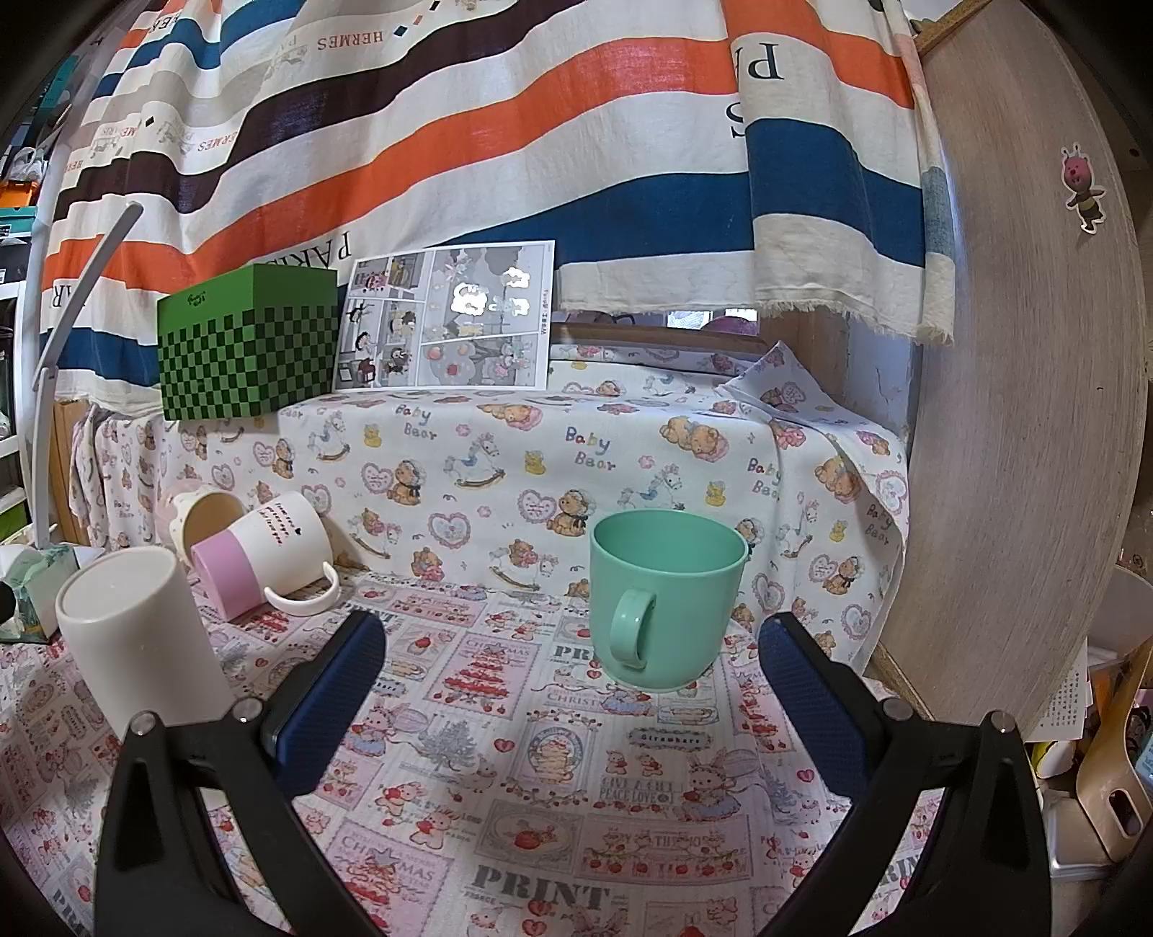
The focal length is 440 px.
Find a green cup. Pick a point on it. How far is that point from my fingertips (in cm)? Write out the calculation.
Where the fingertips would meet: pixel (577, 608), depth ≈ 12.9 cm
Green cup: pixel (664, 597), depth ≈ 20.9 cm
Forward = object depth − fingertip depth = 20.9 − 12.9 = 8.0 cm
Right of the fingertips ≈ 4.3 cm
Down from the fingertips ≈ 1.7 cm
Distance = √(forward² + right² + down²) = √(8.0² + 4.3² + 1.7²) = 9.2 cm
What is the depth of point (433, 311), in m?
0.40
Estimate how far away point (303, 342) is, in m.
0.35
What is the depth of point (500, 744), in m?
0.20
